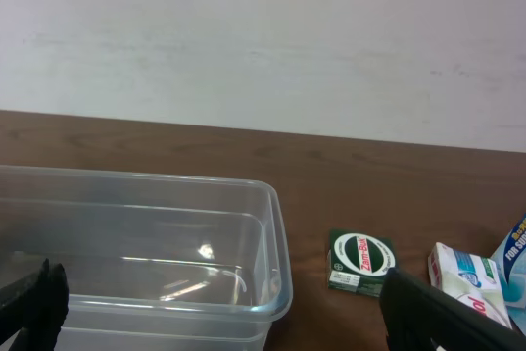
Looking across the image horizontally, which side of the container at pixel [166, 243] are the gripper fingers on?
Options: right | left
right
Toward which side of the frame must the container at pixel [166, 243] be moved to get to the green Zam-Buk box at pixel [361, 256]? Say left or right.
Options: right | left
right
